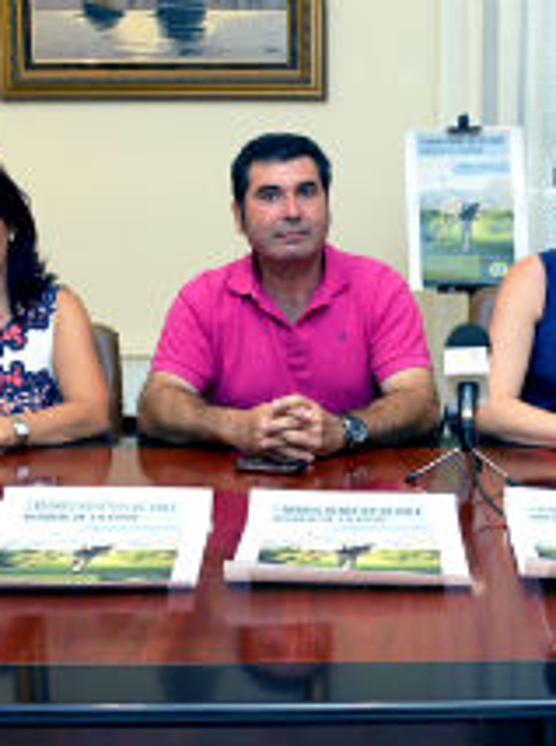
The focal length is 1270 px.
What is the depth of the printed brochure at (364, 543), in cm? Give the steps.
Edge pixels: (226, 562), (470, 568)
Actual size ≈ 27.6 cm
Apparent size = √((470 - 226)² + (568 - 562)²) = 244 px
Distance = focal length × actual size / apparent size = 1270 × 27.6 / 244 = 143.7 cm
